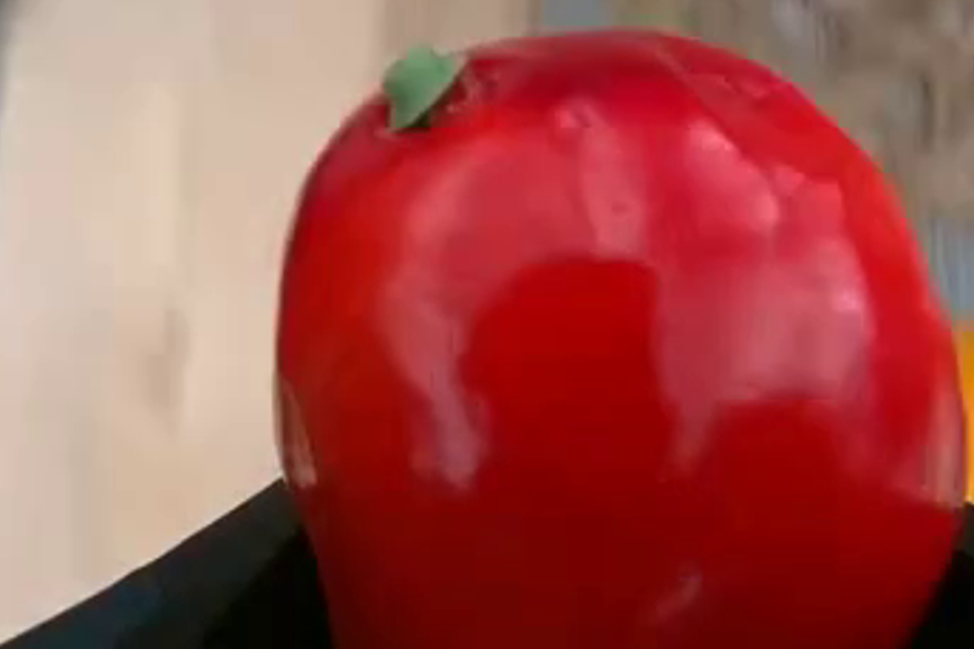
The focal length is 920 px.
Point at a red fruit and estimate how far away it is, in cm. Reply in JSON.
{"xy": [618, 358], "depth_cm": 6.4}
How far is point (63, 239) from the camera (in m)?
0.24
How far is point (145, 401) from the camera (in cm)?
24.2
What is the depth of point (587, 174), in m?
0.07
